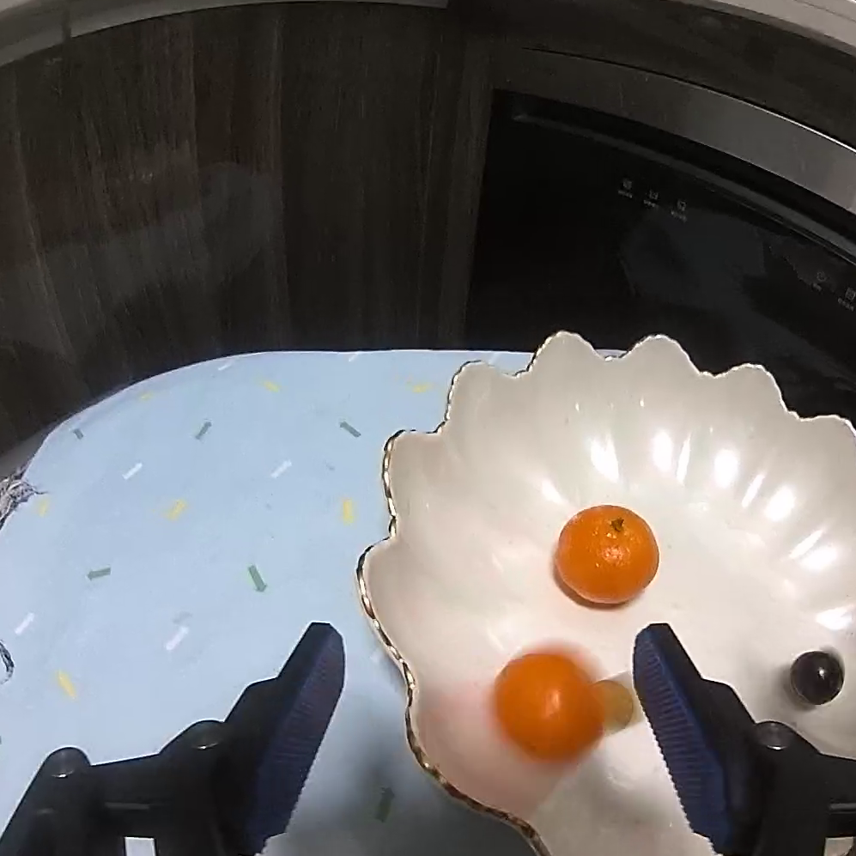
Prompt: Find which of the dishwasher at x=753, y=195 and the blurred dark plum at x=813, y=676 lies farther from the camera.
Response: The dishwasher

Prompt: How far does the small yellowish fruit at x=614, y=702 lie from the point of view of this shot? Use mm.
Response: 189 millimetres

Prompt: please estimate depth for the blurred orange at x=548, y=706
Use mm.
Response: 169 millimetres

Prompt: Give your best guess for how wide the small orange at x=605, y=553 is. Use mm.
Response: 48 millimetres

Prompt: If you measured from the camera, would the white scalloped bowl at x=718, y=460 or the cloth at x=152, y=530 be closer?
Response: The cloth

